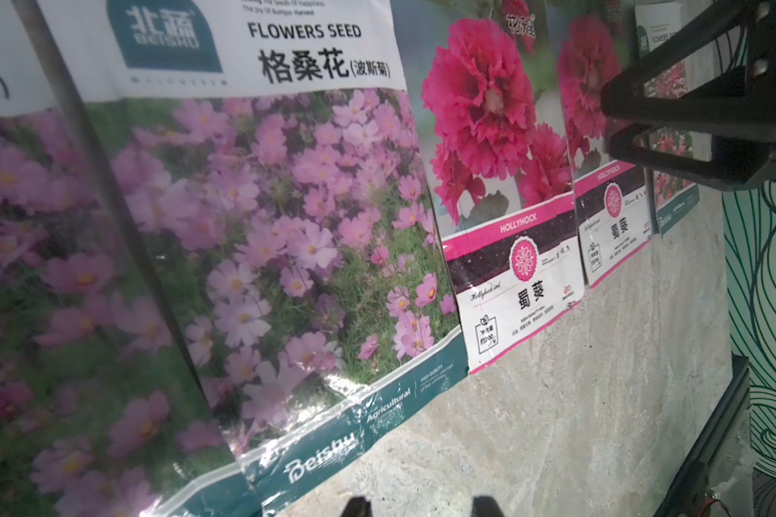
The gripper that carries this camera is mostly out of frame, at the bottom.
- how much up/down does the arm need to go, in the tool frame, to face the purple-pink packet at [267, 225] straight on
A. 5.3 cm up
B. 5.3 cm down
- A
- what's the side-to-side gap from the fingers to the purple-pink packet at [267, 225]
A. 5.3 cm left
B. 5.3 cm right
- A
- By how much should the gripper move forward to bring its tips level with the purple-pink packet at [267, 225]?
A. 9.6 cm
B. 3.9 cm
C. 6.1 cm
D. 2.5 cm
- C
